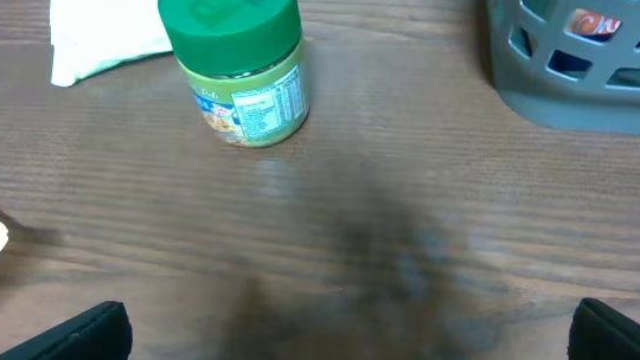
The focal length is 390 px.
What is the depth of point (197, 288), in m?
0.193
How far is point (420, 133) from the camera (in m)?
0.234
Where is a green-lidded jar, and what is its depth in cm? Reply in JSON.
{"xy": [230, 14], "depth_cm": 17.5}
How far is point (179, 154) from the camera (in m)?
0.238
